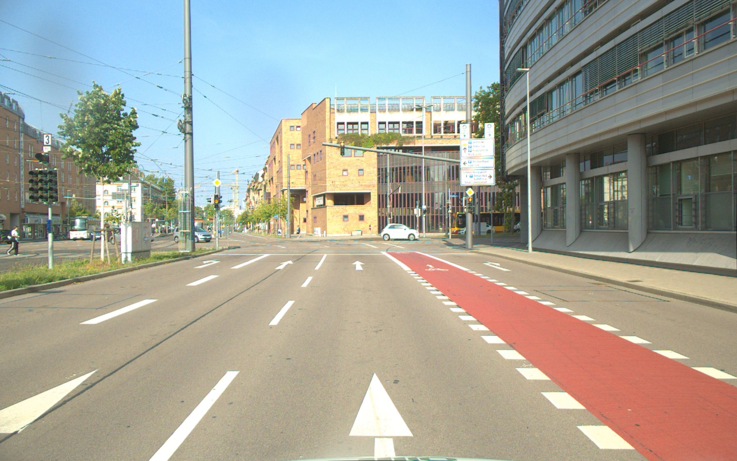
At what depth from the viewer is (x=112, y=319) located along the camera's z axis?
9.90m

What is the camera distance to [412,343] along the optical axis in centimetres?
819

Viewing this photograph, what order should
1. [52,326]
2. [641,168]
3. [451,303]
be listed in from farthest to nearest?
[641,168] > [451,303] > [52,326]

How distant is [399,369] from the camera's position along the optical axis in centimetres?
668

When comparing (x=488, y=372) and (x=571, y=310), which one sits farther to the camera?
(x=571, y=310)

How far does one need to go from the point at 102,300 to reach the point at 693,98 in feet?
52.0

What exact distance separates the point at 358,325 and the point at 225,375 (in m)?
3.42

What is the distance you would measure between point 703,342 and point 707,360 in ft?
4.12

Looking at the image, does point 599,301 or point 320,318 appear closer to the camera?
point 320,318

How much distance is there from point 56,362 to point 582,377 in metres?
5.72

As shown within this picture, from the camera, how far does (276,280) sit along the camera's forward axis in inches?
673

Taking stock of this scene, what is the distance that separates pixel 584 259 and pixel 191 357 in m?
19.5

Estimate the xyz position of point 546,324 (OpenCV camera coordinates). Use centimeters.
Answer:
(270, 147, 978)

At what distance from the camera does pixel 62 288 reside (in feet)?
47.4

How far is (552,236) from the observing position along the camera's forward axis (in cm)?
3103

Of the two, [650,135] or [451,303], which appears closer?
[451,303]

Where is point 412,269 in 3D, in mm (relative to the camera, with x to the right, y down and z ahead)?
(1303, 1415, 21278)

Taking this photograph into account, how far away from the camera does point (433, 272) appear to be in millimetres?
20322

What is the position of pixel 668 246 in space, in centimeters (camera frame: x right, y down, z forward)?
(939, 61, 1983)

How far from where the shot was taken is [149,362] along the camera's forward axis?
6951 mm

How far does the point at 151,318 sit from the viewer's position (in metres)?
10.0

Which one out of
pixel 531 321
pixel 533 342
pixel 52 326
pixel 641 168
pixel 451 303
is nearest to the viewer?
pixel 533 342

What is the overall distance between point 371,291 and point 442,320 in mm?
4523
